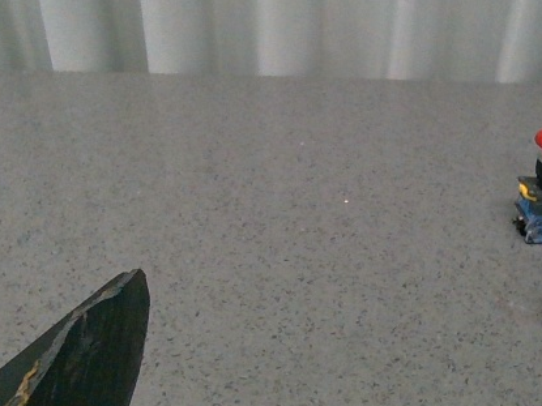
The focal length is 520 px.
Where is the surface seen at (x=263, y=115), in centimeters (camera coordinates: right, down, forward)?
(-0.8, -9.4, 55.7)

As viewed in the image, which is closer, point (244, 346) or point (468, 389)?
point (468, 389)

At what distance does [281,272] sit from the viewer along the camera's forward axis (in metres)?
0.339

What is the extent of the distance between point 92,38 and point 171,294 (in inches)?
18.79

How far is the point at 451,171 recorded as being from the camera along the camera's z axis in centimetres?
44.5

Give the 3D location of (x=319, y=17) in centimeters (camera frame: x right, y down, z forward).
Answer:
(6.0, -23.0, 63.1)

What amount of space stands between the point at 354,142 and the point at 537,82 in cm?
31.3

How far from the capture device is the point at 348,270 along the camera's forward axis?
1.110ft

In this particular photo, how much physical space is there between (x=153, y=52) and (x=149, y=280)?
1.350 ft

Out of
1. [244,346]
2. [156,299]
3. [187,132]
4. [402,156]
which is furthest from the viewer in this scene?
[187,132]

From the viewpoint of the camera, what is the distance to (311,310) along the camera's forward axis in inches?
12.20

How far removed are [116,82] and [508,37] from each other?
19.18 inches

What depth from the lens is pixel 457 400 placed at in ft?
0.835

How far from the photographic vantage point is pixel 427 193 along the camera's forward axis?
415mm

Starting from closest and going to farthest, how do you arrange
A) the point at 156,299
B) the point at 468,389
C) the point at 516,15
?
the point at 468,389 → the point at 156,299 → the point at 516,15

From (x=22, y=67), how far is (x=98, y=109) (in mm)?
226

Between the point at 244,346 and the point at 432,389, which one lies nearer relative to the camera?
the point at 432,389

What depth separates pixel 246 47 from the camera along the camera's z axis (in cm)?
65.8

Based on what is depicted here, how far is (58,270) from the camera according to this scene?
0.348 metres

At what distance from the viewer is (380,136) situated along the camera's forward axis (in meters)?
0.507

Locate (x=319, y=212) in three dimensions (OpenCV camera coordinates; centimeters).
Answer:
(3.7, 0.7, 39.7)

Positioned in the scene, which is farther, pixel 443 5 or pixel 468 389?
pixel 443 5

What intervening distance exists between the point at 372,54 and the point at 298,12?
107 mm
